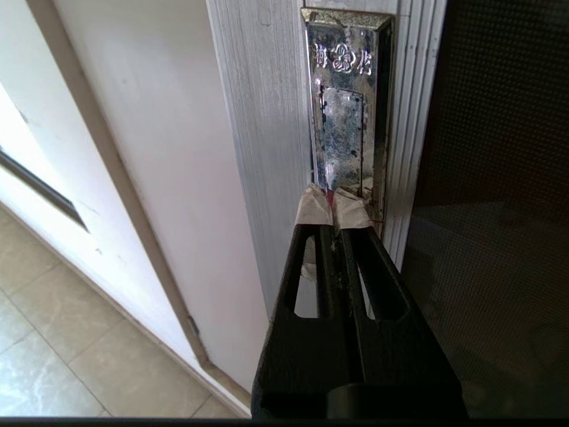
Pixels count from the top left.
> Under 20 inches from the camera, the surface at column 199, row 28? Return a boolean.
True
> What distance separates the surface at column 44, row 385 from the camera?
Approximately 65.1 inches.
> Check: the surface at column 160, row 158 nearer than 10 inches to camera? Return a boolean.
False
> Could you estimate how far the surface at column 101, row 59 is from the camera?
Approximately 22.0 inches.
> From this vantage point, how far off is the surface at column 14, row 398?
Approximately 64.2 inches.
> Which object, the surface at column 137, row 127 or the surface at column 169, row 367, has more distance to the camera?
The surface at column 169, row 367.
